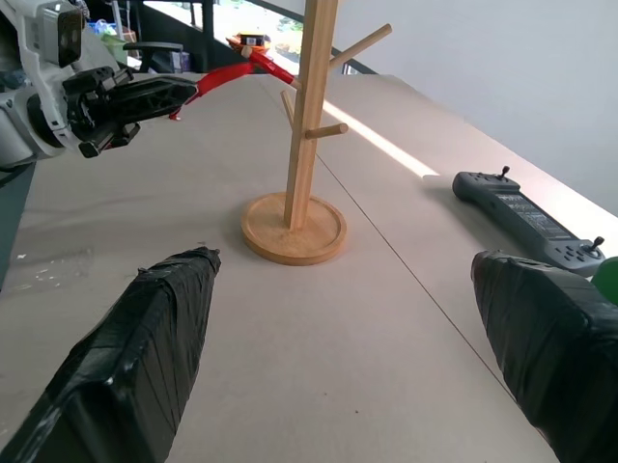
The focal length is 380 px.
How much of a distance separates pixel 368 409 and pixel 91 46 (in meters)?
0.405

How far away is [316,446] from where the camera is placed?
25.9 cm

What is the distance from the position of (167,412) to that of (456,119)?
2.843 feet

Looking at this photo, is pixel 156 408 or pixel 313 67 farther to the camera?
pixel 313 67

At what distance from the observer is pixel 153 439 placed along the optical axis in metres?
0.065

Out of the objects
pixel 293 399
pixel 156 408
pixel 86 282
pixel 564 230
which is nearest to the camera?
pixel 156 408

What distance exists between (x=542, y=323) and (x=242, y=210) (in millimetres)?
415

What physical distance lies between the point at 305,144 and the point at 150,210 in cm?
20.8

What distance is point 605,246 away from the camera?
47.5 centimetres

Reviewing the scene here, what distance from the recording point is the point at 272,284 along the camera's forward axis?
376 millimetres

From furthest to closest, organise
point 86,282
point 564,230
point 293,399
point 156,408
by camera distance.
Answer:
1. point 564,230
2. point 86,282
3. point 293,399
4. point 156,408

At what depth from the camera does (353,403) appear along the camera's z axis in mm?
285

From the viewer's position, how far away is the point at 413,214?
0.501 metres

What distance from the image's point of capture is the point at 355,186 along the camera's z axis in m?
0.542

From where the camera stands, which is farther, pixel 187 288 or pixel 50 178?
pixel 50 178

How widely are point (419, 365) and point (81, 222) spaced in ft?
1.248

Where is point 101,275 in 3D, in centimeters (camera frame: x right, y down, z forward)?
(-19.3, 4.3, 36.4)

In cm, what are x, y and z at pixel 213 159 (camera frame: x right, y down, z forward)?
(-12.7, -10.4, 55.1)

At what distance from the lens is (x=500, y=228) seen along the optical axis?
19.57 inches

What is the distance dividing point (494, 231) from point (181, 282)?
1.637 ft

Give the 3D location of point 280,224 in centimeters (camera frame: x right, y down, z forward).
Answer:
(-2.4, -0.8, 43.1)

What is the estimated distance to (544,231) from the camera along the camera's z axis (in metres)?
0.439

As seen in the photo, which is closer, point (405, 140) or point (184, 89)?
point (184, 89)
